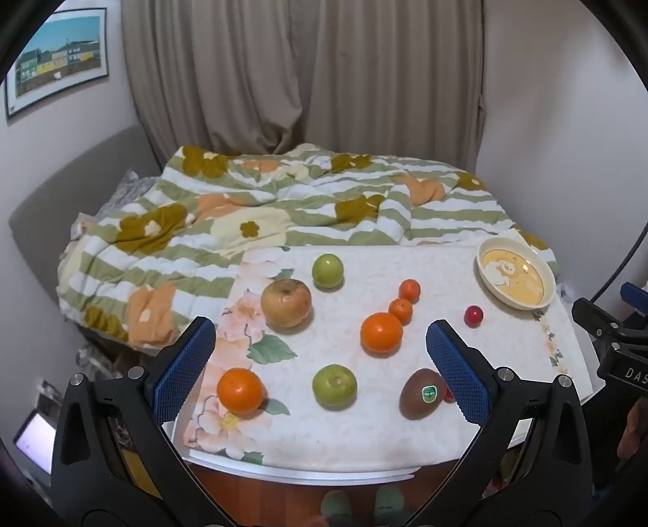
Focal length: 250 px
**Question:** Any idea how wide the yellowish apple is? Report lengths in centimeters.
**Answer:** approx. 7 centimetres

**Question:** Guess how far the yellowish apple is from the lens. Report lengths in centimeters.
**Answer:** approx. 32 centimetres

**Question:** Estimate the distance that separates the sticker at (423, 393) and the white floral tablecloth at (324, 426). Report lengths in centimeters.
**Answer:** approx. 12 centimetres

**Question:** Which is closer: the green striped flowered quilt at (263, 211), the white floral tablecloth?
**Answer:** the white floral tablecloth

